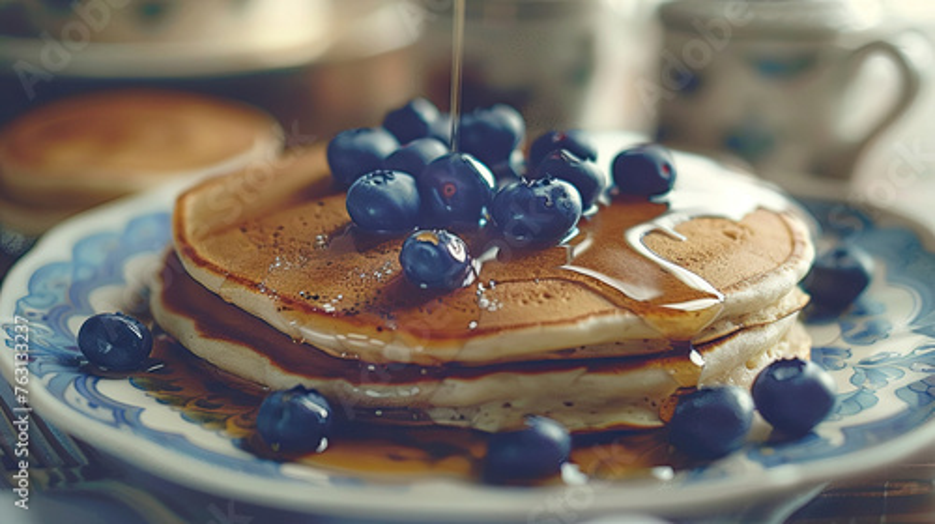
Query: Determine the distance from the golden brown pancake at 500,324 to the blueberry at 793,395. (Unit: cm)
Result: I get 5.3cm.
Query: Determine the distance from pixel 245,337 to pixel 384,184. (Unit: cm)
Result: I get 3.9cm.
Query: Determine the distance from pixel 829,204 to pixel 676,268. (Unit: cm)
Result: I get 9.9cm.
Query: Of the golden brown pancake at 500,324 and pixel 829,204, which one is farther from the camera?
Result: Pixel 829,204 is more distant.
